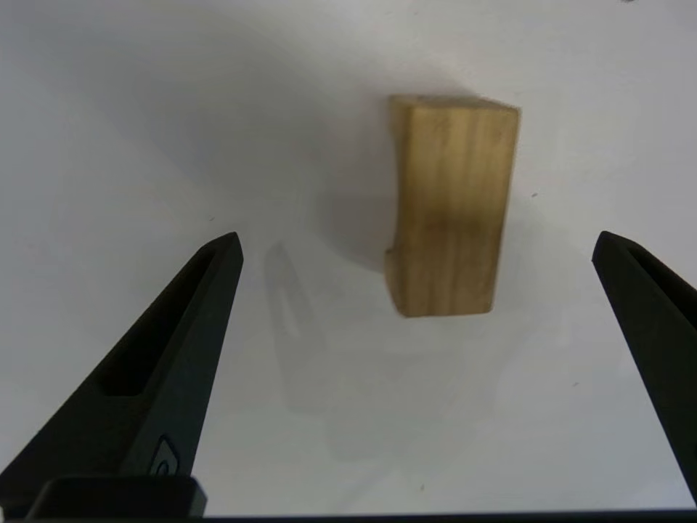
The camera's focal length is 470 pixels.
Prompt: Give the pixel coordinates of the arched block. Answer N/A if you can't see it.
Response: x=453, y=206

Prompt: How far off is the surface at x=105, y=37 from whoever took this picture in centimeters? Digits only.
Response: 12.7

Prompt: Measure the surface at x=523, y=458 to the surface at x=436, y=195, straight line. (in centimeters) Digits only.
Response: 15.7

